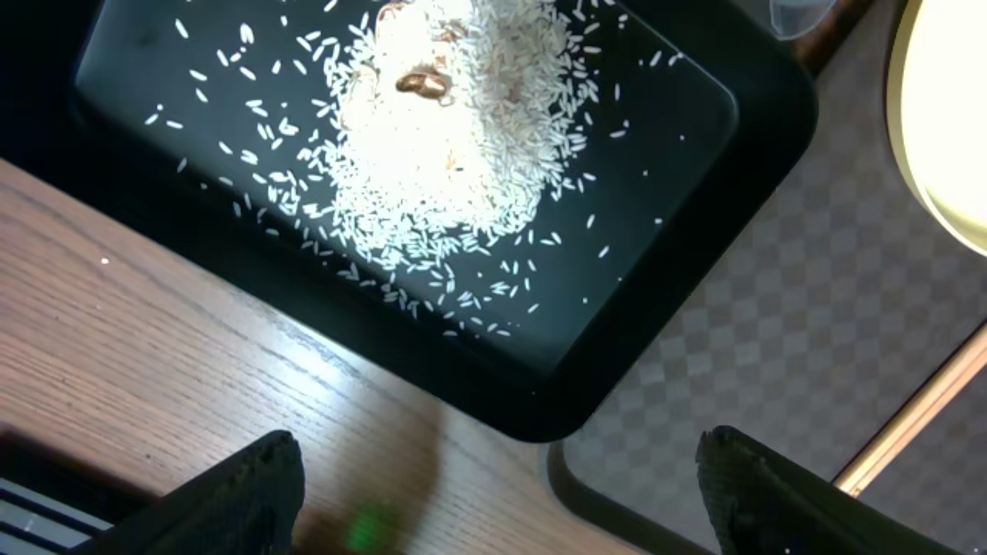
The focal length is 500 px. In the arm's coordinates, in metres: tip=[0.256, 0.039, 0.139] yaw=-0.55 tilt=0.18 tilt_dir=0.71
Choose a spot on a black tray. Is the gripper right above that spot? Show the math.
Black tray: pixel (717, 110)
Spot straight below the gripper: (479, 260)
Error right in the picture ≈ 0.104 m
Error up in the picture ≈ 0.069 m
Picture right, in the arm's axes = (cos(yaw), sin(yaw)) = (cos(-0.55), sin(-0.55)) = (0.853, -0.523)
Picture up, in the arm's axes = (-sin(yaw), cos(yaw)) = (0.523, 0.853)
Move = error right × picture right + error up × picture up = 0.104 × (0.853, -0.523) + 0.069 × (0.523, 0.853) = (0.125, 0.004) m
Goal = tip + move = (0.256, 0.039) + (0.125, 0.004) = (0.381, 0.043) m
Length of the move = √(0.125² + 0.004²) = 0.125 m
Lined up (within 0.02 m)? 0.125 ≥ 0.02, so no
